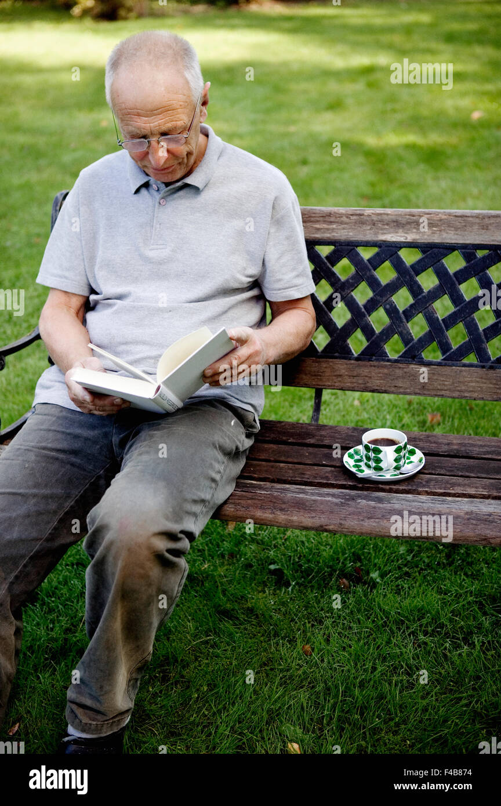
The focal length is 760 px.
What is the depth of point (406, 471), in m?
2.541
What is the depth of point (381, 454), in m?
2.486
